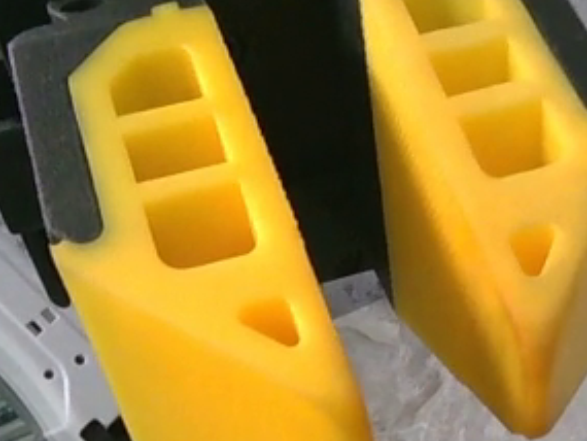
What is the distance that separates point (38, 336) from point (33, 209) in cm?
33.1

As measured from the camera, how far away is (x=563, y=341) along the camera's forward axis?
8.0cm

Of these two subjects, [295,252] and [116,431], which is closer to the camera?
[295,252]

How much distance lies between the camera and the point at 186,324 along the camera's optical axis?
81 millimetres

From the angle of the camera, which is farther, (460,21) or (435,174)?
(460,21)

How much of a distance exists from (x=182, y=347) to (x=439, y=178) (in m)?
0.034

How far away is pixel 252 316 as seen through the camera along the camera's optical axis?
0.082m

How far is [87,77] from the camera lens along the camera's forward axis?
10.5 cm

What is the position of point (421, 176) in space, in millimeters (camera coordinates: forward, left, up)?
(99, -16, 5)

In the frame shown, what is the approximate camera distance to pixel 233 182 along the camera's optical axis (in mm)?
92

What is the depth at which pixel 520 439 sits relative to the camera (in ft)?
1.626

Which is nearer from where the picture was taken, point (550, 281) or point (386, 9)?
point (550, 281)

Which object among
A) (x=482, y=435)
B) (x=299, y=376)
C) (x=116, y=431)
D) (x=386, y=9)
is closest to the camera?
(x=299, y=376)

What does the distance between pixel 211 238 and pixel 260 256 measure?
1.0 cm

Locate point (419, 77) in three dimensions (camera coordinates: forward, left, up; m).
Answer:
(0.101, -0.016, 0.017)

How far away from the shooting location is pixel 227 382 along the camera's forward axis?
8.1 cm

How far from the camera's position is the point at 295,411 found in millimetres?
77

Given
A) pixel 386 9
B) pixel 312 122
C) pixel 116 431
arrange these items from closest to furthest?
pixel 386 9, pixel 312 122, pixel 116 431

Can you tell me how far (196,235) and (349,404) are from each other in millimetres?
29

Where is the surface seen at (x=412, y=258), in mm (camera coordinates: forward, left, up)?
(113, -17, -5)

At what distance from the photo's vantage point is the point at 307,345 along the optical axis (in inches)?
3.08

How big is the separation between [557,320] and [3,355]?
16.65 inches
